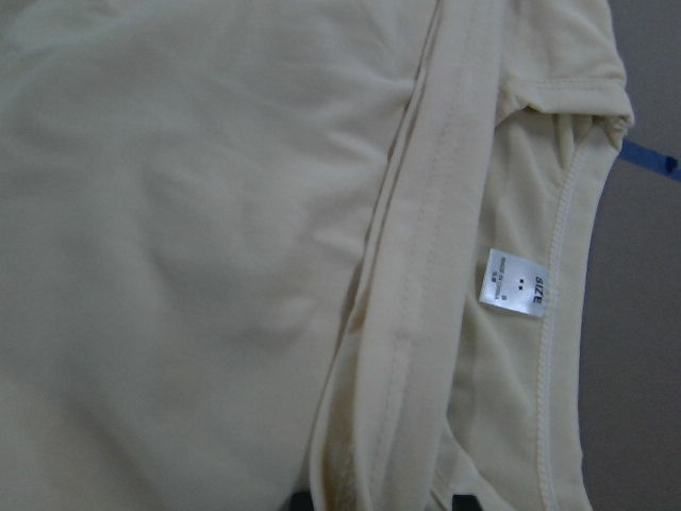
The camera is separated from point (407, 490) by 150mm.
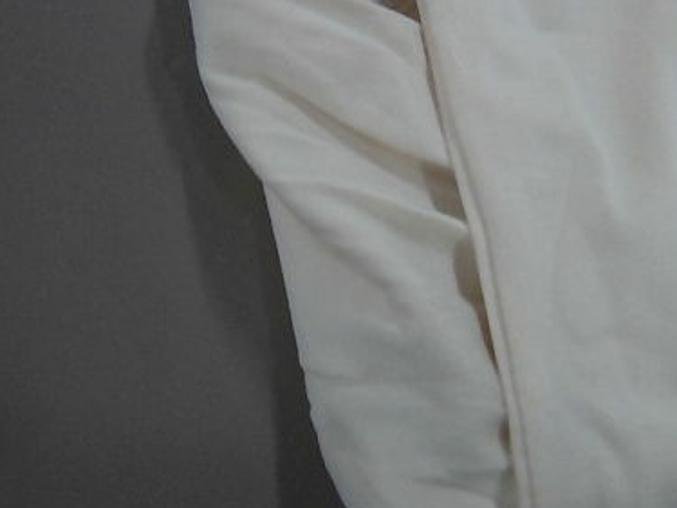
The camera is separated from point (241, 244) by 198mm.
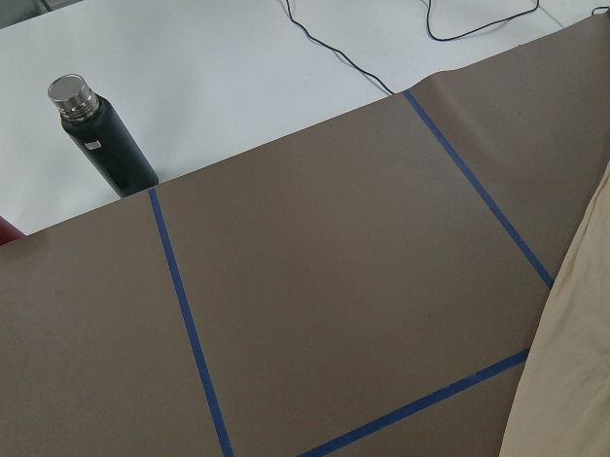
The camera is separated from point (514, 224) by 560mm.
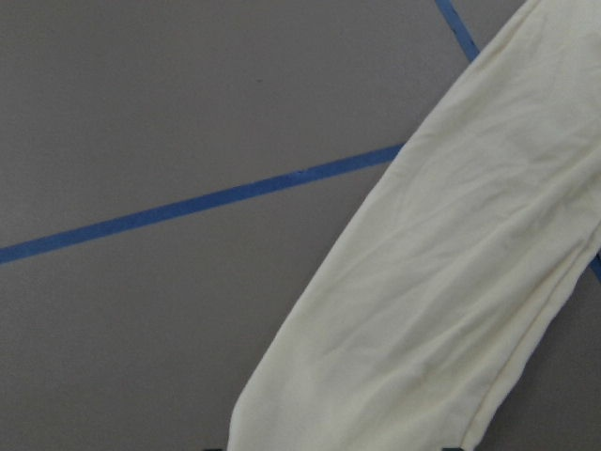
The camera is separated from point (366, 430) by 200mm.
